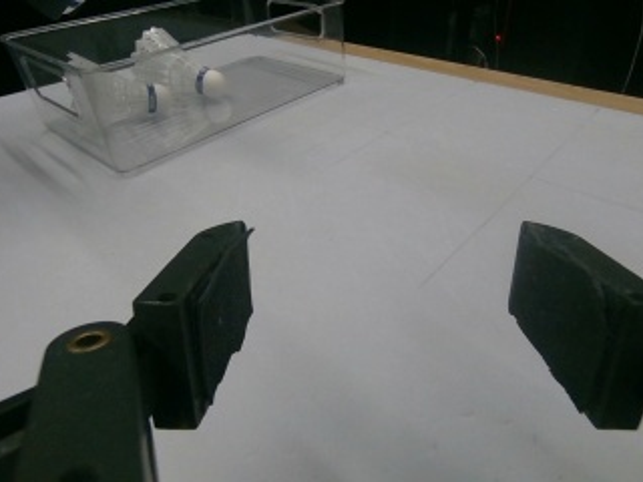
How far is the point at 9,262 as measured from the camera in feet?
0.831

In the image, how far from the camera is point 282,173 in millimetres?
310

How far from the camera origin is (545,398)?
6.44 inches

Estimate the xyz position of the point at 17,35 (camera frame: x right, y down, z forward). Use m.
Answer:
(-0.245, -0.166, 0.365)

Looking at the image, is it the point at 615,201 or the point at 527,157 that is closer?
the point at 615,201

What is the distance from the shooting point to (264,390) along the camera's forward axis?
0.177 metres

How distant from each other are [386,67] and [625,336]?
0.459 m

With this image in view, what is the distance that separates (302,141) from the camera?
13.68 inches

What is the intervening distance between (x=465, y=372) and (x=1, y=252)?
262mm

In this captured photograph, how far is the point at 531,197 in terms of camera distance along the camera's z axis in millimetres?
269

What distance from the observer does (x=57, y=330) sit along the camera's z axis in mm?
210

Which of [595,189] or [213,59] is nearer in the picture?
[595,189]

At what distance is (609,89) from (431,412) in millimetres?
1564

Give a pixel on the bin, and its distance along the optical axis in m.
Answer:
(51, 103), 0.352 m

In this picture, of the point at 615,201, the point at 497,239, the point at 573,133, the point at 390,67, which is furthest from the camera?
the point at 390,67

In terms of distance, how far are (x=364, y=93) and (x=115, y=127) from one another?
0.740 ft

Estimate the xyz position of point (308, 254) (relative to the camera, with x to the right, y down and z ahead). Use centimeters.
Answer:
(-0.7, 0.7, 24.1)

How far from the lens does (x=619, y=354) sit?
6.8 cm
